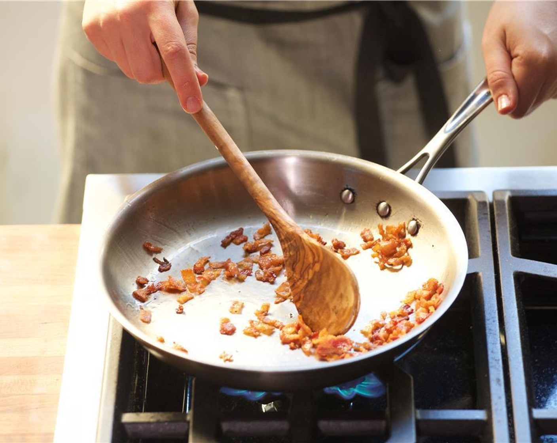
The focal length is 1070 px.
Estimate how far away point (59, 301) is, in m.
0.818
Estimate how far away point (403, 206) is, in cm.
84.7
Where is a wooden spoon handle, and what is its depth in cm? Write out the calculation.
Location: (239, 165)
Edges: (157, 48), (290, 230)
Size in pixels = sqrt((290 - 157)^2 + (230 - 48)^2) = 225 px
True size: about 17.3 cm
Depth = focal length * true size / size in pixels = 1070 * 17.3 / 225 = 82.3 cm
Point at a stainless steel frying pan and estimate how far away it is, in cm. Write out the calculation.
Location: (315, 207)
Edges: (108, 299), (451, 215)
Size in pixels = sqrt((451 - 108)^2 + (299 - 215)^2) = 353 px
True size: about 27.5 cm
Depth = focal length * true size / size in pixels = 1070 * 27.5 / 353 = 83.4 cm
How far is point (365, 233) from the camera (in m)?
0.867
